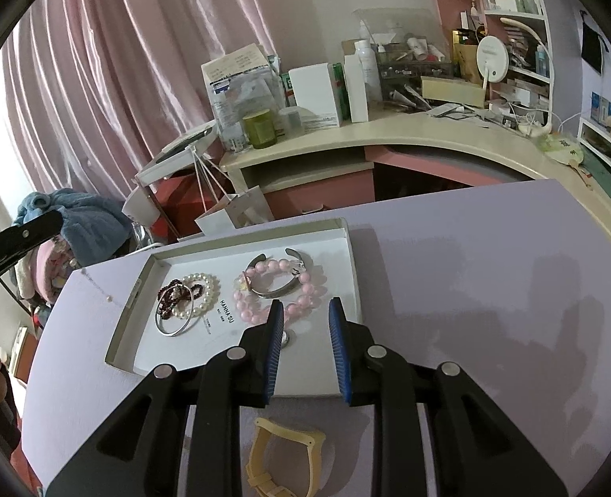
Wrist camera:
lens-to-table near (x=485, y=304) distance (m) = 0.18
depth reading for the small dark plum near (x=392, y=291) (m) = small dark plum not found
